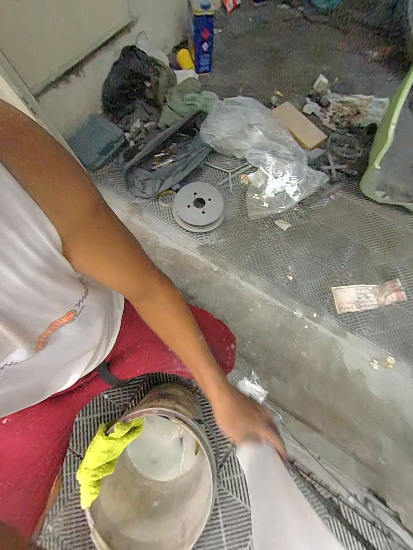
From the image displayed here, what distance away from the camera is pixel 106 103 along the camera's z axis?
1005mm

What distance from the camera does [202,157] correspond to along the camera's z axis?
3.131ft

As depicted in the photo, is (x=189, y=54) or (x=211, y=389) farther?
(x=189, y=54)

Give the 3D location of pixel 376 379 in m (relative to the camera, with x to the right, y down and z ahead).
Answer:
(0.694, 0.426, 0.806)

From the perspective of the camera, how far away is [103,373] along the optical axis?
1.528 feet

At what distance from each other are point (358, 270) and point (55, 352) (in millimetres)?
1108

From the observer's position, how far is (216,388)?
35.2 centimetres

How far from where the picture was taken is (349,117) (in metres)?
1.09

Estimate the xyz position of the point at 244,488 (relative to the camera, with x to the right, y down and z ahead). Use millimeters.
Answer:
(135, 752, 697)

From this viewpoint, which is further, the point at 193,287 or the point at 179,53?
the point at 179,53

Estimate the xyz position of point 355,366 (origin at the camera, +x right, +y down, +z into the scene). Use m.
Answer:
(0.622, 0.382, 0.825)

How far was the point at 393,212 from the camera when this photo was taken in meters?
0.97

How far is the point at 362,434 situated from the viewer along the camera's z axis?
75.4cm

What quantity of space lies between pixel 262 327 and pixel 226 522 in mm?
677

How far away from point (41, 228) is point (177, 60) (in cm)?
148.0

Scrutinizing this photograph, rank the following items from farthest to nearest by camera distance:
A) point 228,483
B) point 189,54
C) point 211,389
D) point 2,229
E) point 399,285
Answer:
point 189,54, point 399,285, point 228,483, point 211,389, point 2,229

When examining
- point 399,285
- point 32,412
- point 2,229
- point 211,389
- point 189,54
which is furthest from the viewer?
point 189,54

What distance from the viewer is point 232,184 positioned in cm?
100.6

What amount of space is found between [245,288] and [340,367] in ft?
1.67

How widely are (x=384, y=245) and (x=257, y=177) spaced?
683 millimetres

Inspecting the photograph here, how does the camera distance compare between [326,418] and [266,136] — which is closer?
[326,418]

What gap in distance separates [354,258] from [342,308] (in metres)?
0.25

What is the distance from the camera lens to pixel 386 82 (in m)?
1.17
